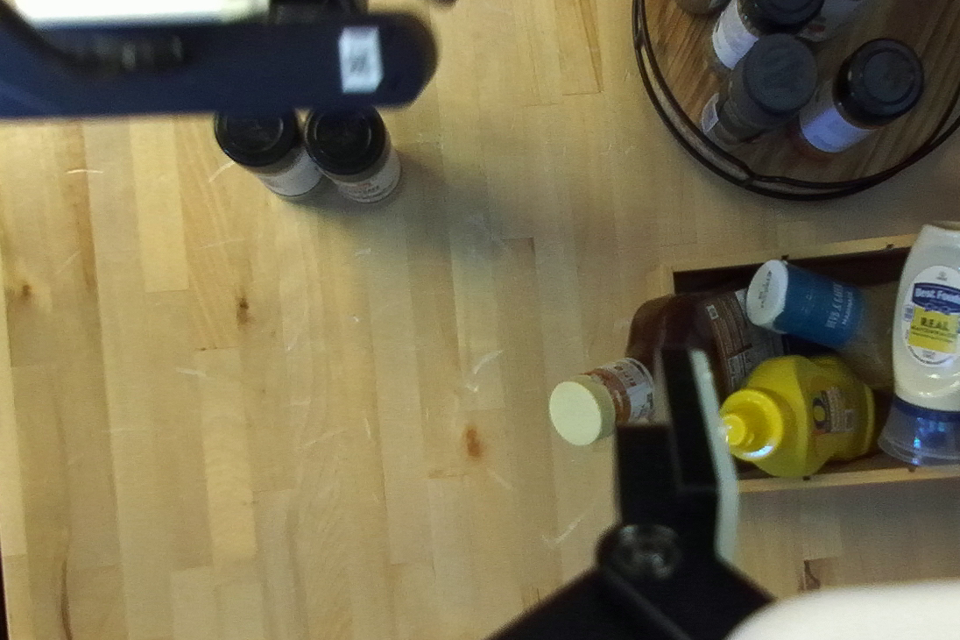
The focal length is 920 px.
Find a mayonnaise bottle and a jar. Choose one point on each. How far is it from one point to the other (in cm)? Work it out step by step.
Mayonnaise bottle: at (955, 279), depth ≈ 50.9 cm
Jar: at (873, 92), depth ≈ 50.7 cm
Offset across the image ≈ 11.3 cm
Depth offset = 50.9 - 50.7 = 0.2 cm
Distance = sqrt(offset across the image^2 + depth offset^2) = sqrt(11.3^2 + 0.2^2) = 11.3 cm
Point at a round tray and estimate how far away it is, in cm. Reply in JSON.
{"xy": [926, 13], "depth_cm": 62.5}
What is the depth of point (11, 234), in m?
0.588
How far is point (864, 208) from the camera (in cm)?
64.7
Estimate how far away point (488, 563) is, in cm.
62.0
